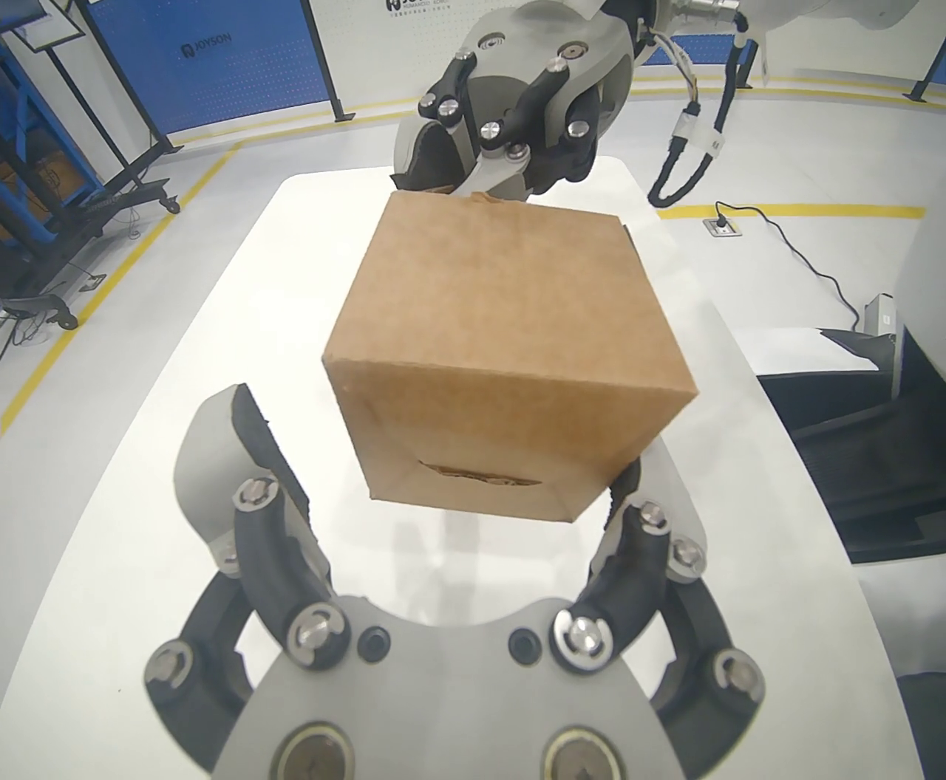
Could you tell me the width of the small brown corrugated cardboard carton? 0.08m
